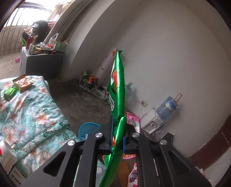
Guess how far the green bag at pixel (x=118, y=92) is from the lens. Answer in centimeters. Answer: The depth of the green bag at pixel (x=118, y=92) is 10.4 cm.
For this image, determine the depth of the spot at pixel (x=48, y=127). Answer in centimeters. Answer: The camera is separated from the spot at pixel (x=48, y=127) by 22.8 cm.
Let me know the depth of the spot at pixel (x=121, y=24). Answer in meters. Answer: Relative to the camera, the spot at pixel (x=121, y=24) sits at a depth of 1.208 m.
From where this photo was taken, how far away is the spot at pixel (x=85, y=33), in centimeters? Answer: The spot at pixel (x=85, y=33) has a depth from the camera of 89.4 cm.
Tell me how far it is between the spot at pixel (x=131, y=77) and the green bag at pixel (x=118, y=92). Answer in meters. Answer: The green bag at pixel (x=118, y=92) lies at a distance from the spot at pixel (x=131, y=77) of about 1.469 m.
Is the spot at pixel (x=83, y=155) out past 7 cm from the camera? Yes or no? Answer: no
